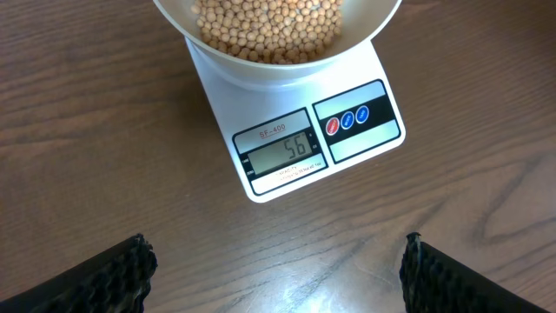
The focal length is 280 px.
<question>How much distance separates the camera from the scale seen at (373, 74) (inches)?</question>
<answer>about 9.9 in</answer>
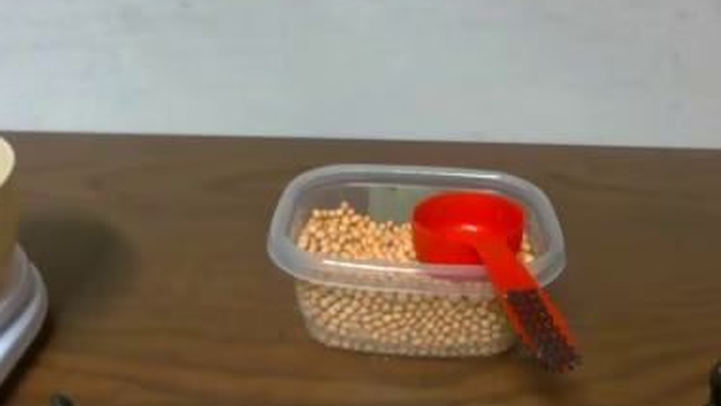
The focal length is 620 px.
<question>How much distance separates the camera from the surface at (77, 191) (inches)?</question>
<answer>about 20.6 in</answer>
